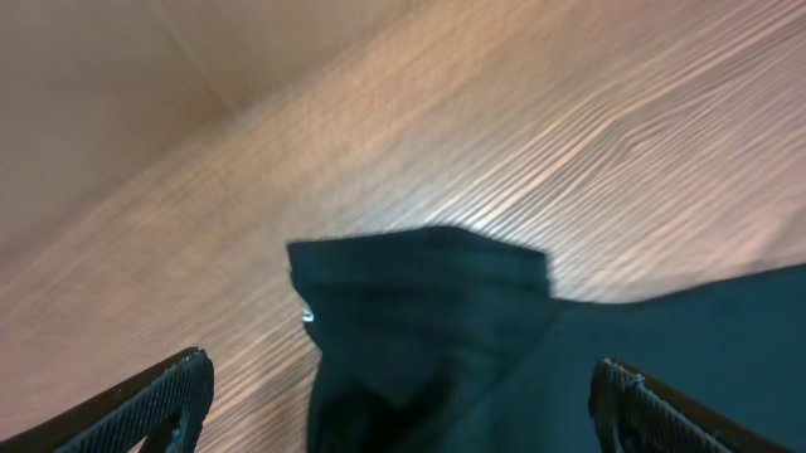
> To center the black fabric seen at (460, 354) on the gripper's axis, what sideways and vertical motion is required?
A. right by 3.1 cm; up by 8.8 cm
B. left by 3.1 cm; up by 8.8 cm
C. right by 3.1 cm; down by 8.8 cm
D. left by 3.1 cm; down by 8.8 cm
C
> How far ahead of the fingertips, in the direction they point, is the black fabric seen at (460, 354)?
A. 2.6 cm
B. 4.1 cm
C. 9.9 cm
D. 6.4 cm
C
